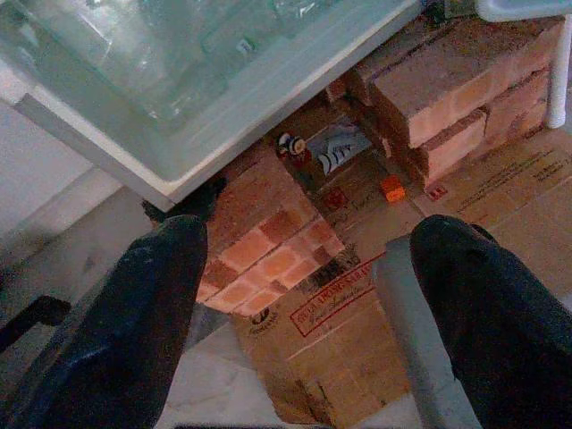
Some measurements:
Input: I'd like the distance from the camera to point x=131, y=88. In centimeters, please. Format: JSON
Output: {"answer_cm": 46.6}
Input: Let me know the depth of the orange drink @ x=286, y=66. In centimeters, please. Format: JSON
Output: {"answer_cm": null}
Input: Depth comparison between point x=504, y=377 and the bricks @ x=391, y=107: which is farther? Format: JSON
Output: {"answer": "bricks @ x=391, y=107"}
